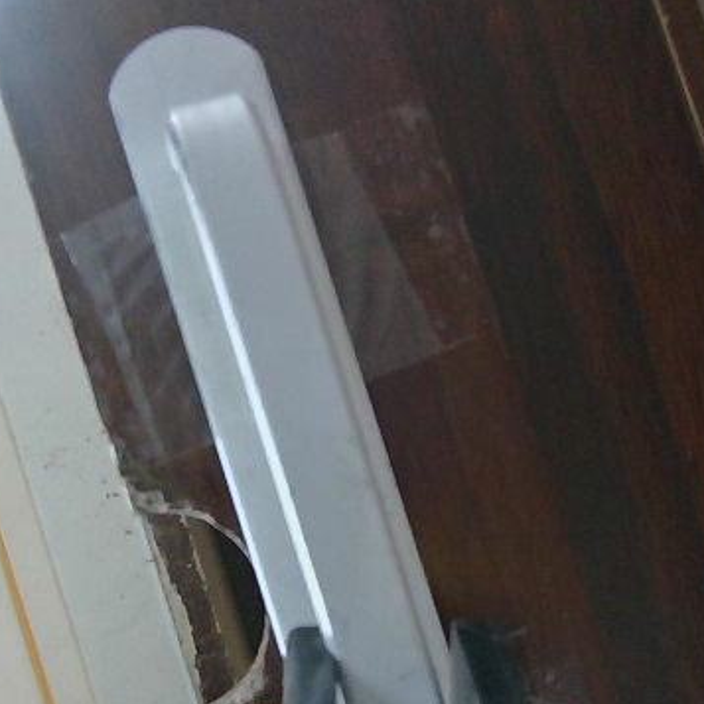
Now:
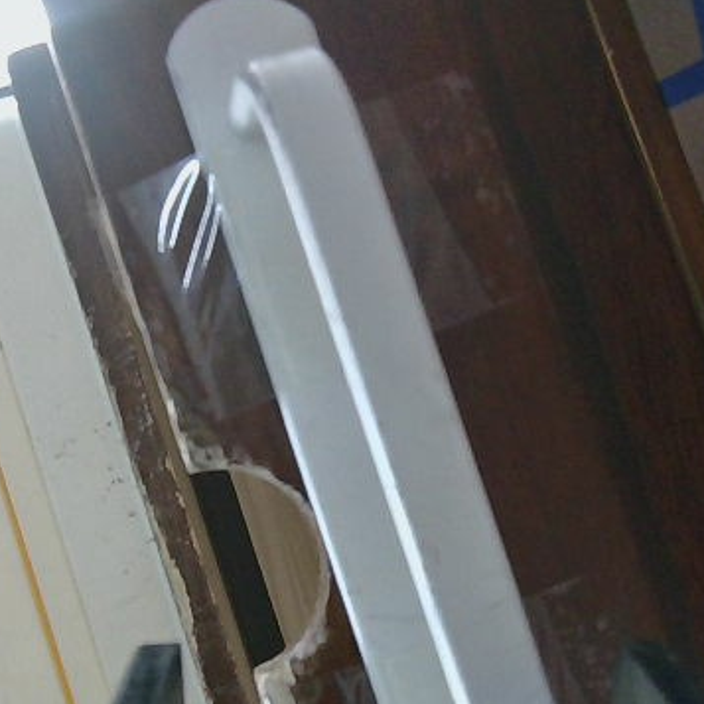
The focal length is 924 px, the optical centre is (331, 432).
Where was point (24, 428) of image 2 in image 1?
[9, 436]
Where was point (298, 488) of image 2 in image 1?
moved
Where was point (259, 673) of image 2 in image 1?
moved
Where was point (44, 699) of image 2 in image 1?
out of view
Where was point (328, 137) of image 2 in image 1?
moved
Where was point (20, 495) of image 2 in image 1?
[5, 510]
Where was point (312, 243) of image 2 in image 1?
moved
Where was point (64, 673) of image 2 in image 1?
out of view
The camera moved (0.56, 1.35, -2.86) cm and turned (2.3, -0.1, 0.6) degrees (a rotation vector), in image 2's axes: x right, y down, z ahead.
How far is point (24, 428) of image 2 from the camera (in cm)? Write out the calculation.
Match in image 1: (9, 436)
Lens distortion: small
Corrected for the turn = (9, 436) rotated by (-2.3, 0.1, -0.6) degrees = (11, 476)
Parallax in y = 476 - 428 = 48 px
Pixels from centre = 476 - 432 = 44 px
Depth = (focal length * move down - pixels from centre * move ahead) / parallax = (924 * 1.35 - 44 * (-2.86)) / 48 = (1247.4 - (-125.84)) / 48 = 1373.24 / 48 = 28.6 cm
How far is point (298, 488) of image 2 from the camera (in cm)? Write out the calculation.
Match in image 1: it moved, so can't triangulate
Depth by eye: about 18.2 cm
